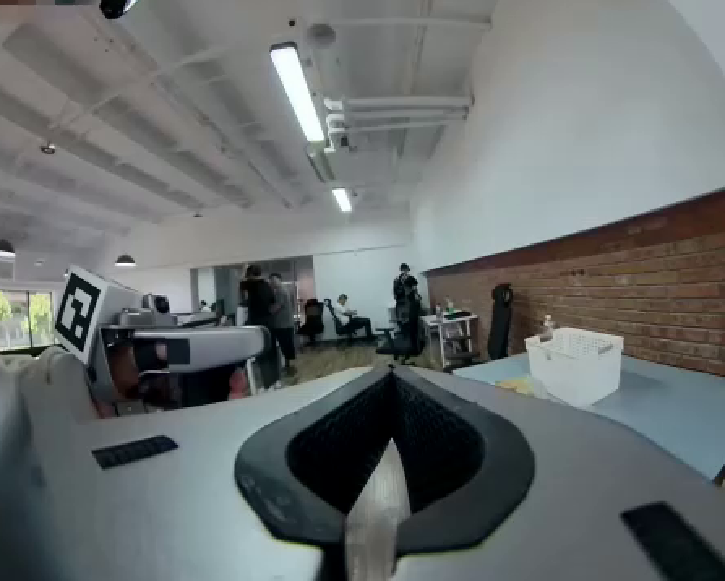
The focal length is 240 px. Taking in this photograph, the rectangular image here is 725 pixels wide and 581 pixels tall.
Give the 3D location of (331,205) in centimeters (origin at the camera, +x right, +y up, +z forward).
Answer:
(-72.7, 190.6, 531.4)

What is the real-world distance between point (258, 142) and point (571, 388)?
405.4 centimetres

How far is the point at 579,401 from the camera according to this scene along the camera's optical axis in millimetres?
654

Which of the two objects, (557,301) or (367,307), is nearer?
(557,301)

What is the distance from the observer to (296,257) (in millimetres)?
5410

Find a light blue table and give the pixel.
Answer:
[683,401]

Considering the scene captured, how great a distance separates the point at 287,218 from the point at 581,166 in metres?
5.363

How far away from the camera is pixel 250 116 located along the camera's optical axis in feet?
7.842

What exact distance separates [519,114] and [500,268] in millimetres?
1379

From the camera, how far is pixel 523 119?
43.57 inches

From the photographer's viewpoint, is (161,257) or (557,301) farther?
(161,257)

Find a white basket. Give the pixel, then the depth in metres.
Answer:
(576,362), 0.649 metres

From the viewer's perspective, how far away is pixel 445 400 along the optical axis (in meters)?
0.087

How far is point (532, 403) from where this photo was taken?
0.074m

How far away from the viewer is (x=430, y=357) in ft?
11.883

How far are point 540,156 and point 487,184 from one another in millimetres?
728

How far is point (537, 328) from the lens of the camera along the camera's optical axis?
1.628 metres

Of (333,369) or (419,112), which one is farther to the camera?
(333,369)

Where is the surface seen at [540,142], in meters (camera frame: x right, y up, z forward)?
(1.025, 0.828, 1.021)
